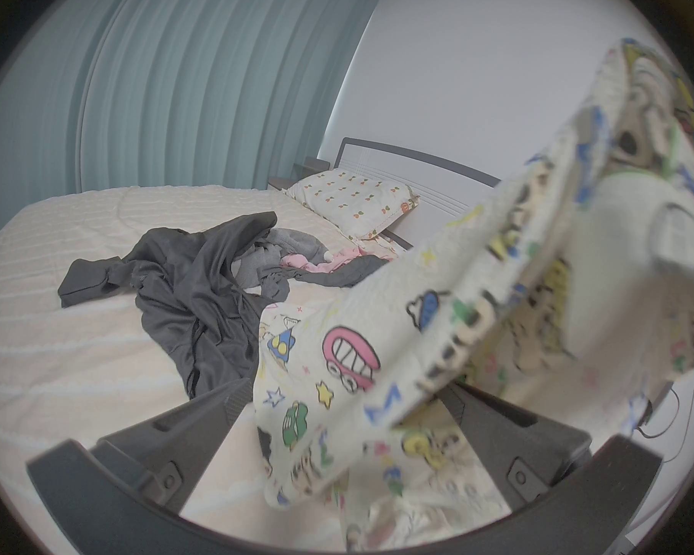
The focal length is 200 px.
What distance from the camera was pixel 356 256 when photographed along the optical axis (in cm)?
51.7

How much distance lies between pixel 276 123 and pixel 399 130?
88.1cm

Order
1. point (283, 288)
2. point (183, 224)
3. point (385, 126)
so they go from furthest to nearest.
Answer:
1. point (385, 126)
2. point (183, 224)
3. point (283, 288)

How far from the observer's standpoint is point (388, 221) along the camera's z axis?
851 mm

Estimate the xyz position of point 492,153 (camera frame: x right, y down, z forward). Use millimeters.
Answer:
(582, -500, 609)

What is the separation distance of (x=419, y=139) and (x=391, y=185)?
298 millimetres

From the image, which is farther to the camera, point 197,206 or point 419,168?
point 419,168

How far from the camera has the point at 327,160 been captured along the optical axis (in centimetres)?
139.3

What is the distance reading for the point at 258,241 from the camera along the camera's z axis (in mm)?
406

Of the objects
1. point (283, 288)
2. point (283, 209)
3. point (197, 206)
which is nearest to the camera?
point (283, 288)

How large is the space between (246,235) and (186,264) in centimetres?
11.4

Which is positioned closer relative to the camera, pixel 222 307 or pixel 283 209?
pixel 222 307

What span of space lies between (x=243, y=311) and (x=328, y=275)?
0.24 m

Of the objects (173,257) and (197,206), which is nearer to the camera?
(173,257)

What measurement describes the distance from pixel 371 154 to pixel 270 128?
776mm

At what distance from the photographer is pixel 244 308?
0.889ft

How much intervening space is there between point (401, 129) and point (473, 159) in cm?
45.4

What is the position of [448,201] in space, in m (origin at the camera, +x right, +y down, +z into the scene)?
(0.443, -0.334, 0.777)

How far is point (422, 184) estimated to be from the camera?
856 mm

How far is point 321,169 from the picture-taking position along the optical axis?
4.399 ft

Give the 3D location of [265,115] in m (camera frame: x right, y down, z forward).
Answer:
(-0.541, -1.100, 1.052)

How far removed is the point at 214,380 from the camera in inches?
7.07

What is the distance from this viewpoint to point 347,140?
1.18m
